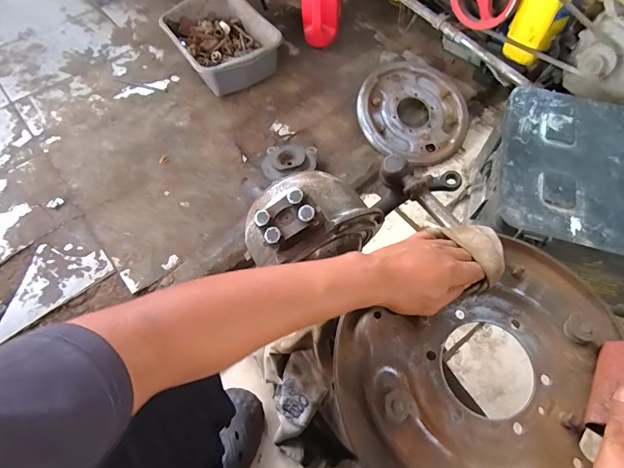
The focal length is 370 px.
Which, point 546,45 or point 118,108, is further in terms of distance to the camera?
point 118,108

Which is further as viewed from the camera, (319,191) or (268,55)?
(268,55)

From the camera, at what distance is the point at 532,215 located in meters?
0.622

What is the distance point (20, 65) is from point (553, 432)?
141.7 centimetres

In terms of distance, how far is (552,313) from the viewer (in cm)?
38.9

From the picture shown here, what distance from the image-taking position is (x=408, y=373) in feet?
1.215

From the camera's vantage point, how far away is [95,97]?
101.9cm

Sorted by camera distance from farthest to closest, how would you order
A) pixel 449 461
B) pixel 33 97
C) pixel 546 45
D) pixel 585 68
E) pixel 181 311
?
pixel 33 97, pixel 546 45, pixel 585 68, pixel 449 461, pixel 181 311

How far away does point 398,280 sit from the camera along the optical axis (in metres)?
0.341

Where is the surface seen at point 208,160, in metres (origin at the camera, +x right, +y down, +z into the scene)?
(-0.259, -0.187, 0.934)

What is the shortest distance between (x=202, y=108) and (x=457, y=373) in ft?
2.938

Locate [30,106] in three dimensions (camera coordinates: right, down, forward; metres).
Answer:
(-0.745, -0.338, 0.990)

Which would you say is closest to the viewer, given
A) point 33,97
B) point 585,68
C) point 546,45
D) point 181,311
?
point 181,311

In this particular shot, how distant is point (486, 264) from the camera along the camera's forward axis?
0.387 m

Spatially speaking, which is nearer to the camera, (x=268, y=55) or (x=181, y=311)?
(x=181, y=311)

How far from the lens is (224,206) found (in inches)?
33.54

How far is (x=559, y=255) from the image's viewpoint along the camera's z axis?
627 mm

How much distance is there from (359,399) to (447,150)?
2.458 ft

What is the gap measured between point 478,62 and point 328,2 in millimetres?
453

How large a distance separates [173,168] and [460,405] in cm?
82.0

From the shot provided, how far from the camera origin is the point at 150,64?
108.7cm

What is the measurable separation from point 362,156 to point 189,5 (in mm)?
658

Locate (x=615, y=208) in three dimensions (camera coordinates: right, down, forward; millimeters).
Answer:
(522, -44, 622)
